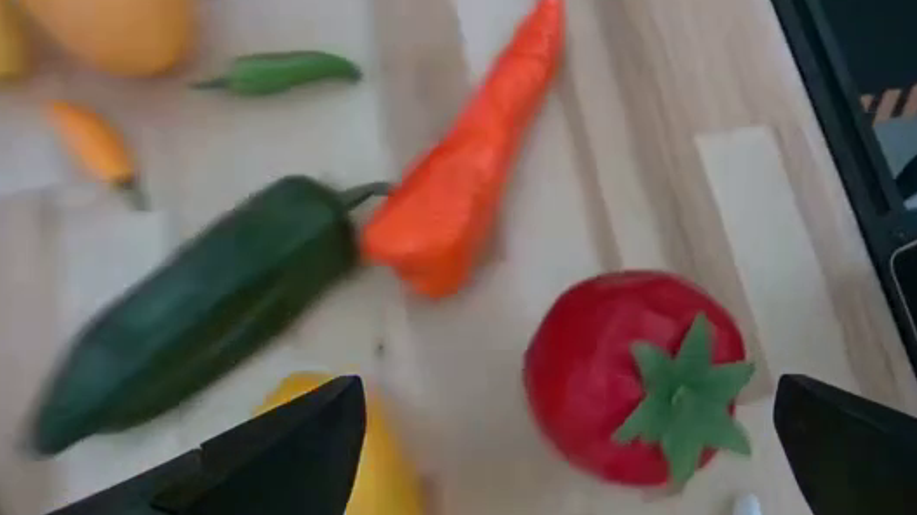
Q1. Moving forward 0.12 m along where it's aimed, does the hand stay short of the red tomato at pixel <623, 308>?
A1. No

Q2. Moving forward 0.17 m along where it's aimed, does the hand stay short of the dark green cucumber at pixel <232, 289>?
A2. No

Q3. Moving forward 0.056 m along where it's aimed, does the hand stay short of the orange carrot at pixel <427, 234>?
A3. Yes

Q4. What left-right and up-down translation of the end effector aligns it with the orange carrot at pixel <427, 234>, leaving depth alone? Measure in m. Digits only. Positive means right and up.
A4. -0.041, +0.014

Q5. Check whether the end effector's approach axis comes within 0.05 m of the dark green cucumber at pixel <232, 289>.
A5. No

Q6. Side of the red tomato with respect to the end effector: left or right?
A6. right

